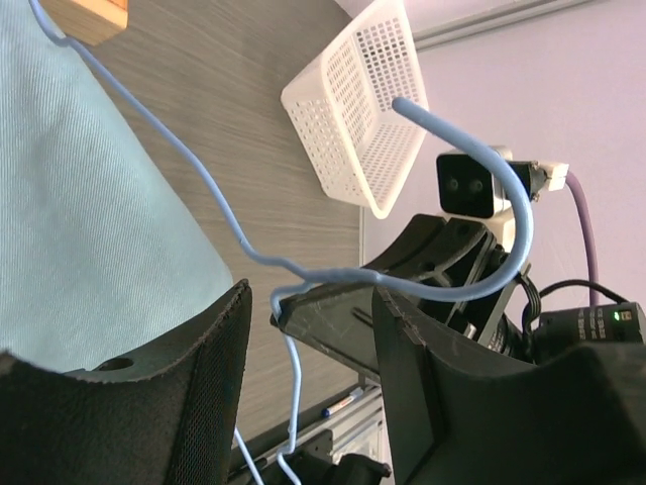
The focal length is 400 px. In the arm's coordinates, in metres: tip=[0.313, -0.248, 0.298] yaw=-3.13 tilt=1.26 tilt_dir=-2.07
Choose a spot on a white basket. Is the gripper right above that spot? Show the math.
White basket: at (335, 120)
Where the gripper would land: (59, 289)
Error right in the picture ~ 0.306 m
Error up in the picture ~ 0.217 m
Picture right, in the arm's axes = (cos(yaw), sin(yaw)) = (cos(-3.13), sin(-3.13)) = (-1.000, -0.012)
Picture up, in the arm's axes = (-sin(yaw), cos(yaw)) = (0.012, -1.000)
Move = error right * picture right + error up * picture up = 0.306 * (-1.000, -0.012) + 0.217 * (0.012, -1.000) = (-0.303, -0.221) m
New position = tip + move = (0.313, -0.248) + (-0.303, -0.221) = (0.010, -0.469) m
Length of the move = sqrt((-0.303)**2 + (-0.221)**2) = 0.375 m
Lined up (within 0.02 m)? 0.375 >= 0.02, so no
